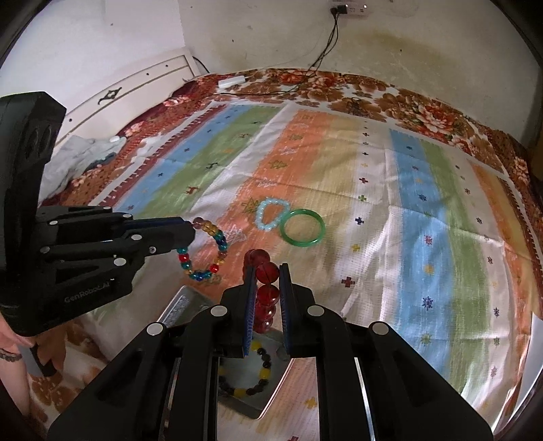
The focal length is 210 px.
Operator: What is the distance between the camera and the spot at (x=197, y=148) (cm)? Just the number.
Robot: 52.4
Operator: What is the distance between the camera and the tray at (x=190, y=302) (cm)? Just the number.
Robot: 22.5
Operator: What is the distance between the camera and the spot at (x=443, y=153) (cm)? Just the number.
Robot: 48.2
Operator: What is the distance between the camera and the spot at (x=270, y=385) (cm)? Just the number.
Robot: 18.4
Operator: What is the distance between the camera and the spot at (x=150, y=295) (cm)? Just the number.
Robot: 26.1
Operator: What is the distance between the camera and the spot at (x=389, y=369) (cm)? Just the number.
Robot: 4.4
